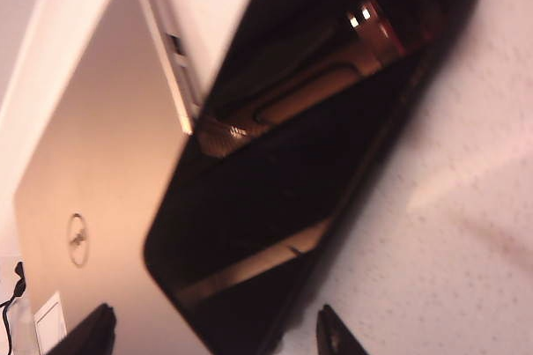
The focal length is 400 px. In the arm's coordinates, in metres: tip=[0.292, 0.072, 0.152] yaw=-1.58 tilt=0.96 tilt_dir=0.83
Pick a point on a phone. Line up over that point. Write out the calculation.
Phone: at (342, 38)
Going straight down, the gripper lands at: (376, 274)
Gap right in the image ≈ -0.006 m
Gap up in the image ≈ 0.083 m
Image right, in the arm's axes = (cos(yaw), sin(yaw)) = (cos(-1.58), sin(-1.58)) = (-0.009, -1.000)
Image up, in the arm's axes = (-sin(yaw), cos(yaw)) = (1.000, -0.009)
Move = gap right · image right + gap up · image up = -0.006 · (-0.009, -1.000) + 0.083 · (1.000, -0.009) = (0.083, 0.005) m
Target = tip + move = (0.292, 0.072) + (0.083, 0.005) = (0.375, 0.077) m
Length of the move = √(0.083² + 0.005²) = 0.083 m
Lined up already (within 0.02 m)? 0.083 ≥ 0.02, so no
